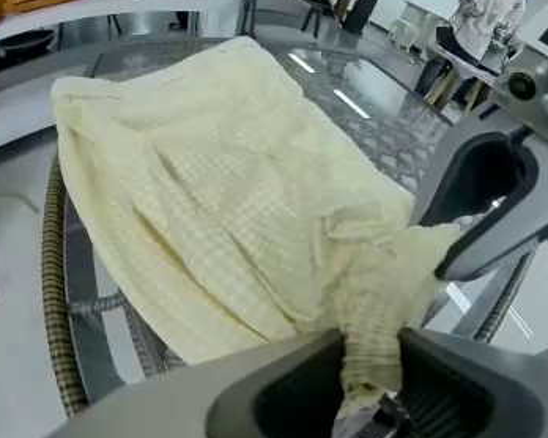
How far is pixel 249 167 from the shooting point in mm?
184

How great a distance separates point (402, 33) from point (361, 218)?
4302 mm

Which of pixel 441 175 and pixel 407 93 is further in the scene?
pixel 407 93

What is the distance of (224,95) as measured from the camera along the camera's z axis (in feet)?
0.830

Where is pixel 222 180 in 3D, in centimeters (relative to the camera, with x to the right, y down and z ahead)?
(-3.7, -2.7, 17.7)

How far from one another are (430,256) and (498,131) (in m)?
0.093

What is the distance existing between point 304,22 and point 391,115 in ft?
5.373

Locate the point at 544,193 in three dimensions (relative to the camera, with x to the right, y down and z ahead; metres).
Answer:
(0.130, -0.014, 0.067)

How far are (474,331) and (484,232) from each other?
0.396 ft

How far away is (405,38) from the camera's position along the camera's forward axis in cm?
279.5

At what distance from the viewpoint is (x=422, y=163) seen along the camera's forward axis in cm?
30.1

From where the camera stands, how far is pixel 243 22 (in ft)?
4.293

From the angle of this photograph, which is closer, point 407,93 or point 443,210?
point 443,210

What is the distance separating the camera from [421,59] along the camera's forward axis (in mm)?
2797

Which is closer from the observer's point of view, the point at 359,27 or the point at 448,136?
the point at 448,136

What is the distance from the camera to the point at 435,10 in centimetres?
252.9

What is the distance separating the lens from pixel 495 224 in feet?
0.288

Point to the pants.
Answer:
(225, 200)
